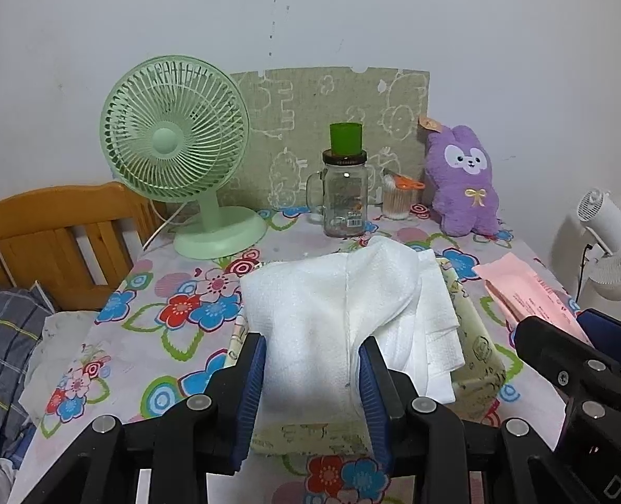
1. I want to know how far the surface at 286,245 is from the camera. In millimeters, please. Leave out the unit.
528
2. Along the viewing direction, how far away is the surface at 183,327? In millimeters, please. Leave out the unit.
368
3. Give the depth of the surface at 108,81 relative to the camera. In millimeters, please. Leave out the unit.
497
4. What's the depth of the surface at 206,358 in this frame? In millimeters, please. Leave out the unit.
326
